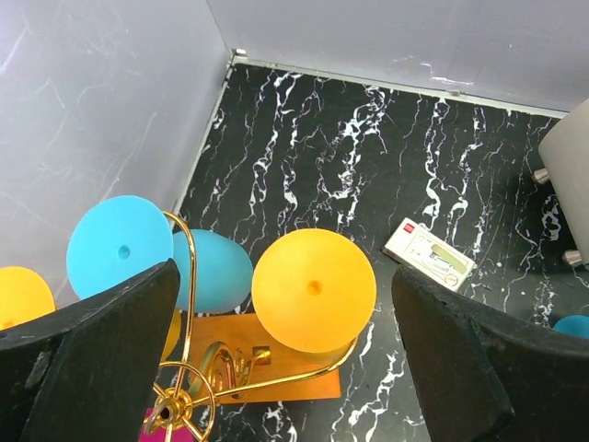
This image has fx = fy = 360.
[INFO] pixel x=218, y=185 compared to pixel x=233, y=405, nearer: Pixel x=233, y=405.
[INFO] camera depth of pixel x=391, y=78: 61.6cm.
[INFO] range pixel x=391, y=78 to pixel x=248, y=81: 25.5cm.
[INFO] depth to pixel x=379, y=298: 52.7cm.
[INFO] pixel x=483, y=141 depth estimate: 56.9cm.
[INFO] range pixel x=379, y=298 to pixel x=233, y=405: 26.1cm.
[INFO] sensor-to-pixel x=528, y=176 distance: 54.5cm.
